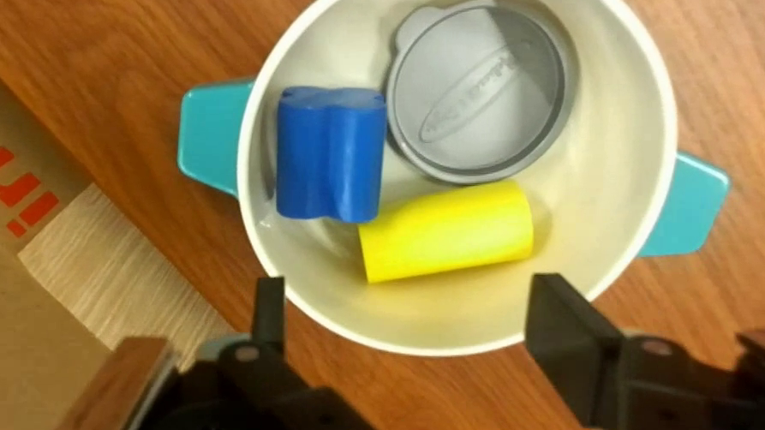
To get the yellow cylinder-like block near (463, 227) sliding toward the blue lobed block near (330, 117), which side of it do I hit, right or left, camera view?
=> Right
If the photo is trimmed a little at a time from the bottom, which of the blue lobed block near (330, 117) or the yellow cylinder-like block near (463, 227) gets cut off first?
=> The yellow cylinder-like block
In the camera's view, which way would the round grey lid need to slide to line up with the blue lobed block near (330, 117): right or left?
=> Left
